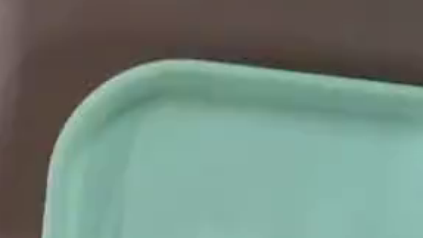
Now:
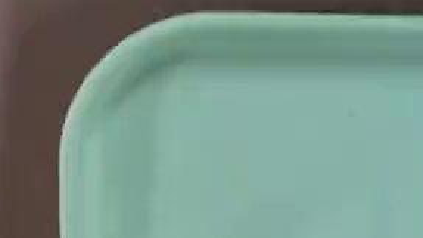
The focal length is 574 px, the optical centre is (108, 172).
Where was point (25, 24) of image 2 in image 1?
[30, 50]
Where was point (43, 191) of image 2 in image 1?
[35, 198]
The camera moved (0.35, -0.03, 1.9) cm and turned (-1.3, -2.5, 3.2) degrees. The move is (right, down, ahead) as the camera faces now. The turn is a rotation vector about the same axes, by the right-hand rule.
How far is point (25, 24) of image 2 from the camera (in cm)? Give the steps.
In image 1: (30, 50)
Lens distortion: small
With the camera's turn undone = (30, 50) rotated by (1.3, 2.5, -3.2) degrees = (48, 41)
Parallax in x = 48 - 25 = 23 px
Pixels from centre = 48 - 108 = -60 px
Depth = (focal length * move right - pixels from centre * move ahead) / parallax = (574 * 0.35 - (-60) * 1.9) / 23 = (200.9 - (-114)) / 23 = 314.9 / 23 = 13.7 cm
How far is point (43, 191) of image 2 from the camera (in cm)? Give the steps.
In image 1: (35, 198)
Lens distortion: small
With the camera's turn undone = (35, 198) rotated by (1.3, 2.5, -3.2) degrees = (62, 188)
Parallax in x = 62 - 43 = 19 px
Pixels from centre = 62 - 108 = -46 px
Depth = (focal length * move right - pixels from centre * move ahead) / parallax = (574 * 0.35 - (-46) * 1.9) / 19 = (200.9 - (-87.4)) / 19 = 288.3 / 19 = 15.2 cm
